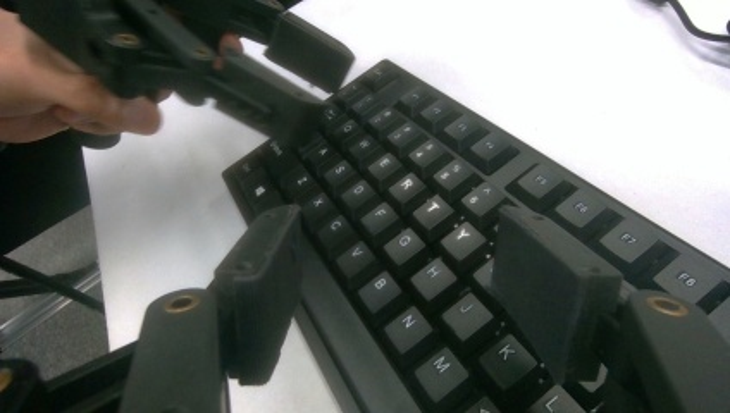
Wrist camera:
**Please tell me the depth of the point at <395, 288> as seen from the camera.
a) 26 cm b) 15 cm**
b

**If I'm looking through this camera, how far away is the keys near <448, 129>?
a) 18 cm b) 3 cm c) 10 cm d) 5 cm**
a

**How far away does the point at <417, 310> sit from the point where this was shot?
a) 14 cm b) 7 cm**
a

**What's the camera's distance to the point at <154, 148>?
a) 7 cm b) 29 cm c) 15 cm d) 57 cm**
b

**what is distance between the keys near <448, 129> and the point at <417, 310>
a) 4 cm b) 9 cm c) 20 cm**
b

